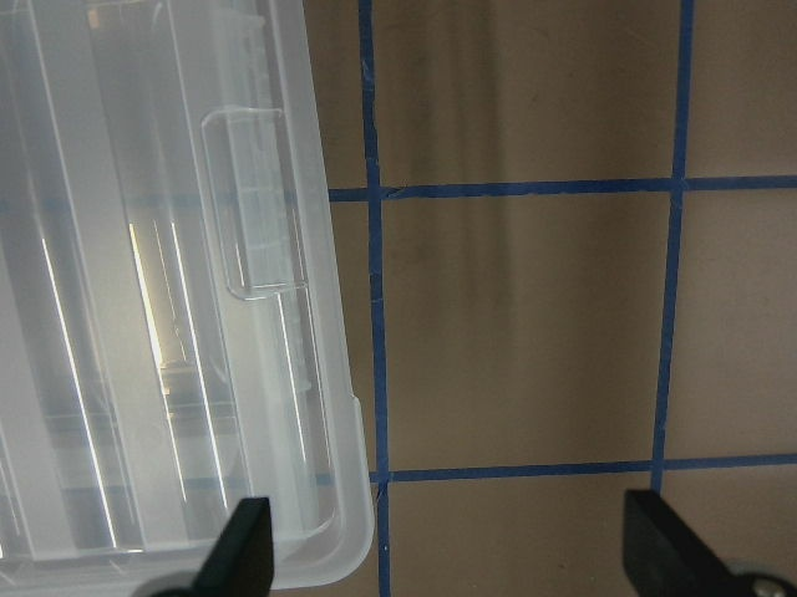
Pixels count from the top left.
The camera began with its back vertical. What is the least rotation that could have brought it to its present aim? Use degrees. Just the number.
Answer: 78
